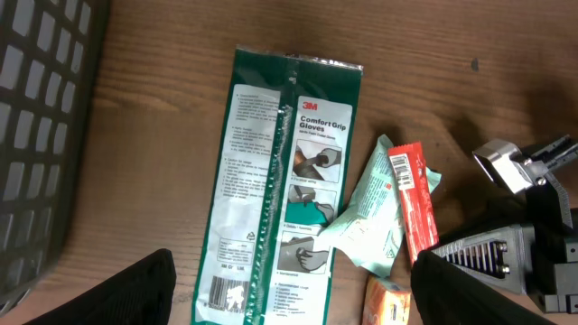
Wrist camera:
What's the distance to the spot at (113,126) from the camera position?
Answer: Approximately 29.5 centimetres.
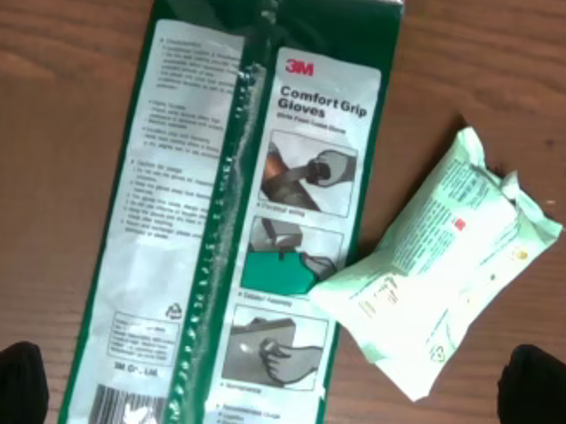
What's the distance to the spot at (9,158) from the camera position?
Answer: Approximately 29.2 centimetres.
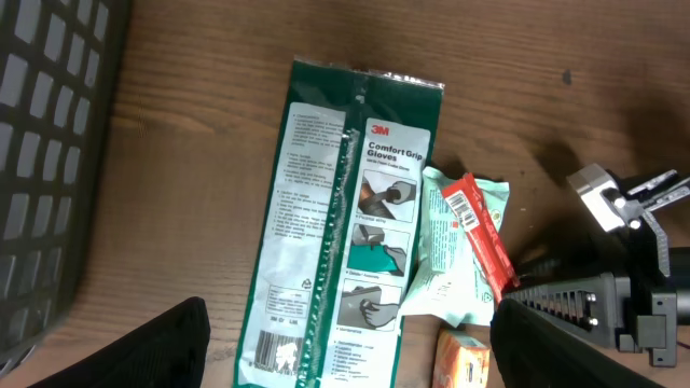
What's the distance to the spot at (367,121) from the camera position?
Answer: Approximately 30.6 centimetres.
